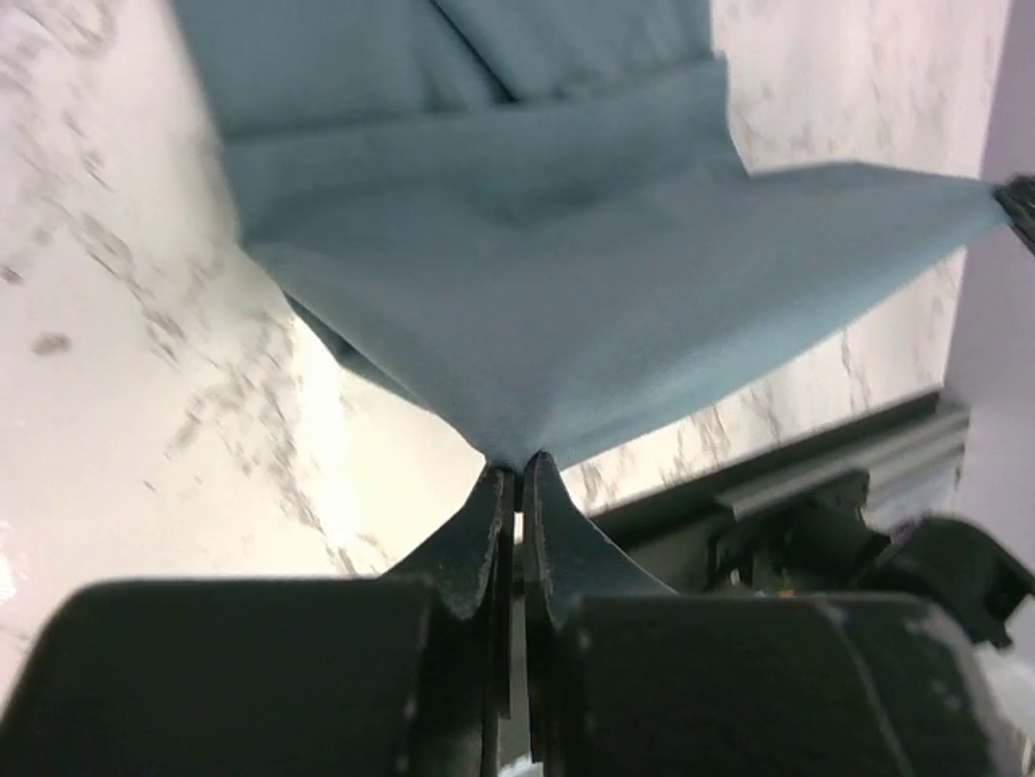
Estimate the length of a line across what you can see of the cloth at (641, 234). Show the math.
Physical size ≈ 29.1 cm
Edge pixels: (243, 234), (977, 234)
Apparent size = 977 − 243 = 734 px
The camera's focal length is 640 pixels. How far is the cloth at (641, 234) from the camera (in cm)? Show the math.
Distance = focal length × physical size / apparent size = 640 × 29.1 / 734 = 25.4 cm
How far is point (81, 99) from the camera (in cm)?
20.6
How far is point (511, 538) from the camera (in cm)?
9.8
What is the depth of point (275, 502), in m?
0.273
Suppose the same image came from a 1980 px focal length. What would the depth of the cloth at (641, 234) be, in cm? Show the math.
Distance = focal length × physical size / apparent size = 1980 × 29.1 / 734 = 78.5 cm
